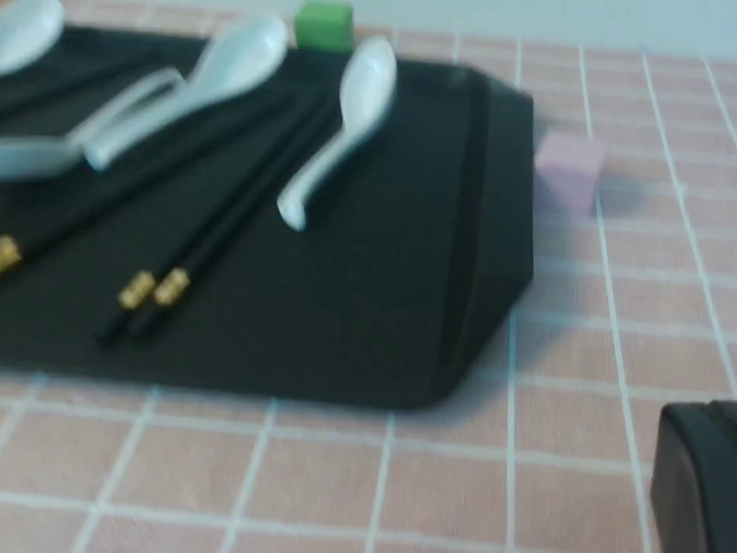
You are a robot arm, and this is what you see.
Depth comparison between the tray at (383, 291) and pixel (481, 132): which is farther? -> Pixel (481, 132) is deeper.
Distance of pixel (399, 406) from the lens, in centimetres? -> I'd say 27.7 centimetres.
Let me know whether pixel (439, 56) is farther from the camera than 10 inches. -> yes
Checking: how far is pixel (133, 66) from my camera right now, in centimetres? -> Somewhere near 48.6 centimetres.
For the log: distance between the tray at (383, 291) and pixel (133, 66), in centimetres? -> Just about 27.1 centimetres.
